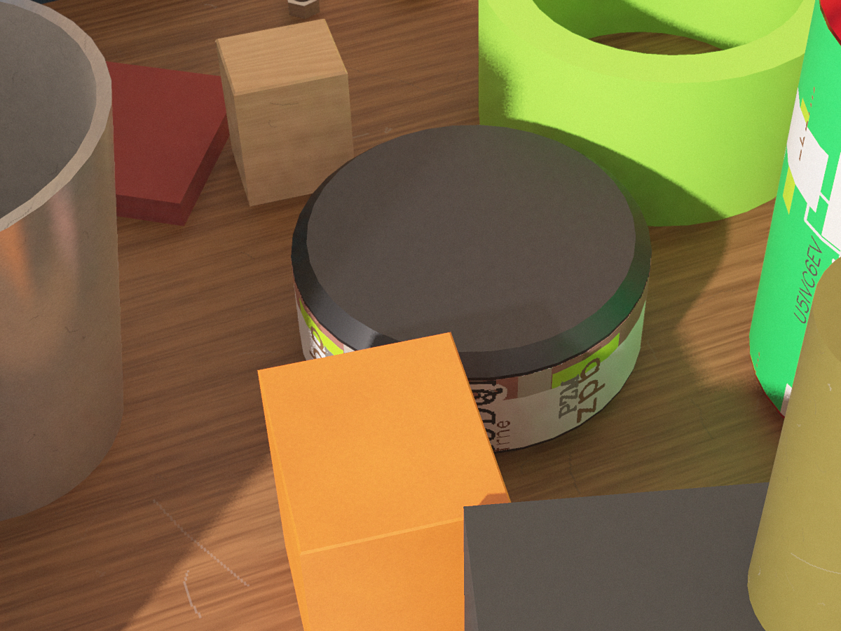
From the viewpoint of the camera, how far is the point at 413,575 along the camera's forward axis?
0.897 ft

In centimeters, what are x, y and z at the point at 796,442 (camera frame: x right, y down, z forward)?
(5.3, 1.8, 21.2)

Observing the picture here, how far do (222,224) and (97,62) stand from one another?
106 millimetres

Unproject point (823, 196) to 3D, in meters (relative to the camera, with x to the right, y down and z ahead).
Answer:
(0.081, -0.024, 0.303)

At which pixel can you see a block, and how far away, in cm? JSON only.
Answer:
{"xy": [286, 109], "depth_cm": 39.0}

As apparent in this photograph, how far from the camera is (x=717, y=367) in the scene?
36.7 centimetres

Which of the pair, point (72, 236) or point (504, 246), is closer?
point (72, 236)

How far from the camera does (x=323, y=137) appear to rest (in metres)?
0.400

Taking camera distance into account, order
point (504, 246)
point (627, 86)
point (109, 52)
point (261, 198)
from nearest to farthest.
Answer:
point (504, 246) < point (627, 86) < point (261, 198) < point (109, 52)

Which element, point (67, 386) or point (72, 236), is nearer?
point (72, 236)

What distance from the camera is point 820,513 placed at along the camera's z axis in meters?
0.213

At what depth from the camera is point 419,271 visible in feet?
1.124

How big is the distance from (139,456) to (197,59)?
0.153 metres

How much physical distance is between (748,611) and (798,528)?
0.030 metres

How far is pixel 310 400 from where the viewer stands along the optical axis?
28.4 centimetres

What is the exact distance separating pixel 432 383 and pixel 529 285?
0.060m

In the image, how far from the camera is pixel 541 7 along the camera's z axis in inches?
17.18

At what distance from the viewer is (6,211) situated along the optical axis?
356 millimetres
